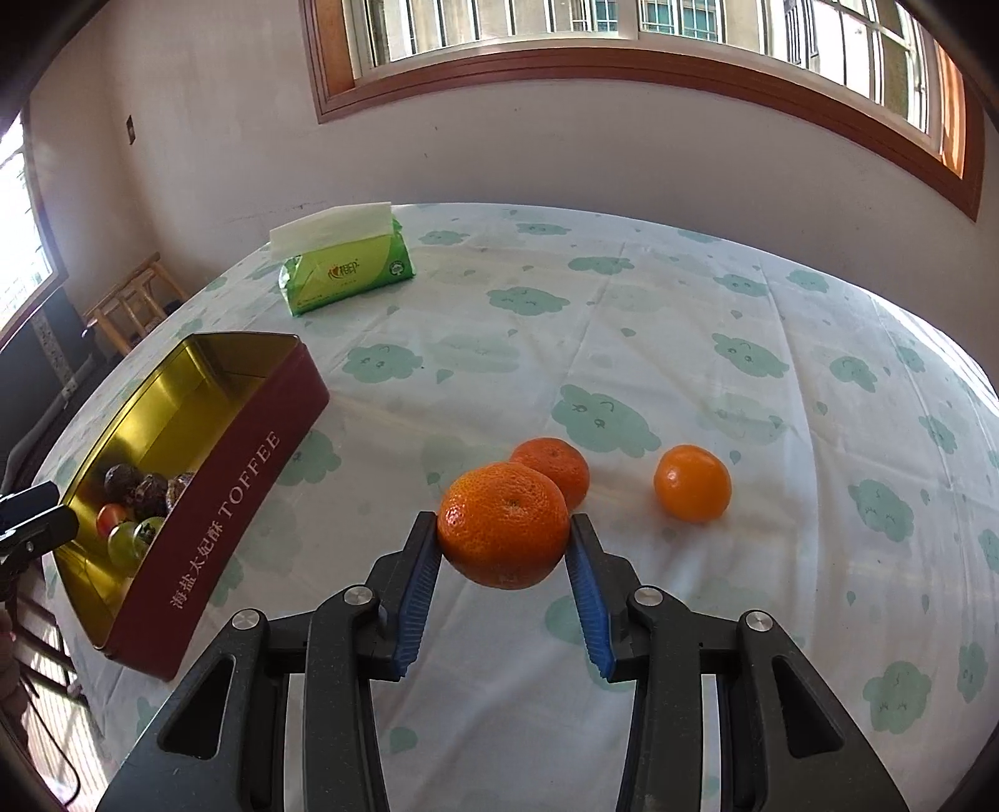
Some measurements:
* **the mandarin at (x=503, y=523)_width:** 3.8 cm
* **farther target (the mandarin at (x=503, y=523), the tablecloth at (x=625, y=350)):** the tablecloth
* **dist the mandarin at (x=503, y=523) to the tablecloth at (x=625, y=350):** 20.0 cm
